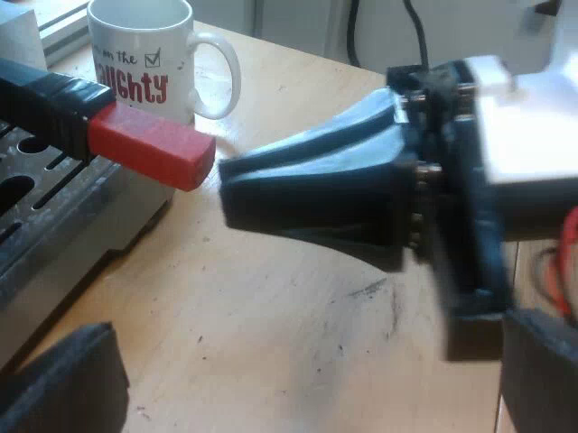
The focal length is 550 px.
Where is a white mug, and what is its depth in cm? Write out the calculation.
Location: (144, 54)
Opposite edges: (94, 62), (237, 62)
Size in the image = 237 − 94 = 143 px
True size ≈ 11.3 cm
Depth = focal length × true size / size in the image = 550 × 11.3 / 143 = 43.5 cm
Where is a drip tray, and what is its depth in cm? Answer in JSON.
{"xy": [36, 203], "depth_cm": 31.4}
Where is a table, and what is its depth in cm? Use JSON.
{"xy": [271, 361], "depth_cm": 32.2}
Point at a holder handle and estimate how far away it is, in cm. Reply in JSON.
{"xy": [41, 95], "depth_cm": 22.5}
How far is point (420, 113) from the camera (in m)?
0.201
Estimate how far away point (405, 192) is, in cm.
17.9
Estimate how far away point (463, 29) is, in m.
1.459
